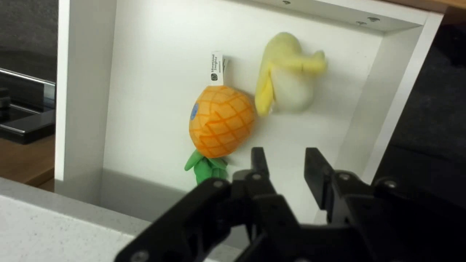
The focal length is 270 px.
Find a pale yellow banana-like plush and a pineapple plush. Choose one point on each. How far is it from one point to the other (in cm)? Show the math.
Pale yellow banana-like plush: at (287, 46), depth ≈ 32.8 cm
Pineapple plush: at (222, 118), depth ≈ 33.1 cm
Gap across the image ≈ 11.9 cm
Depth gap = 33.1 − 32.8 = 0.3 cm
Straight-line distance = √(gap across the image² + depth gap²) = √(11.9² + 0.3²) = 11.9 cm
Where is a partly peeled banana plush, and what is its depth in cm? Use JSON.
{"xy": [290, 68], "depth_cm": 29.4}
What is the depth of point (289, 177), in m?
0.412
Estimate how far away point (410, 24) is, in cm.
28.8
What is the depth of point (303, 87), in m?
0.298
